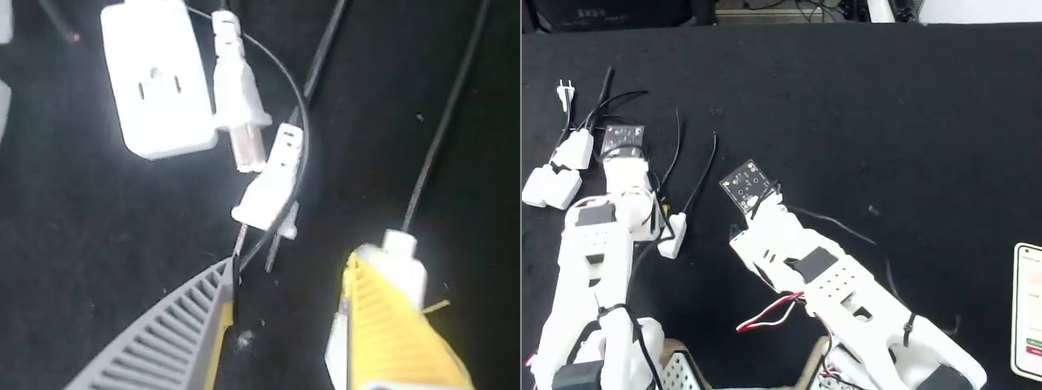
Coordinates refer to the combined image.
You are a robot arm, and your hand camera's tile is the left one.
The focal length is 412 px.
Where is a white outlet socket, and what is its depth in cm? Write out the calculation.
Pixel: (160, 77)
Edge pixels: (111, 87), (202, 67)
Size in the image = √((202 - 111)² + (87 - 67)²) = 93 px
Physical size ≈ 3.0 cm
Depth = focal length × physical size / size in the image = 412 × 3.0 / 93 = 13.3 cm
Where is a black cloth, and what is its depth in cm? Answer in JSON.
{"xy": [509, 136], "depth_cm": 15.3}
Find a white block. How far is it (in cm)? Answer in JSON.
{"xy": [400, 252], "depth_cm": 14.3}
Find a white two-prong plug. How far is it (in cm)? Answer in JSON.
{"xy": [271, 181], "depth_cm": 14.7}
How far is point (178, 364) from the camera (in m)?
0.086
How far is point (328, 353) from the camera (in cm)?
15.5
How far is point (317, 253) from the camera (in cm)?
15.7
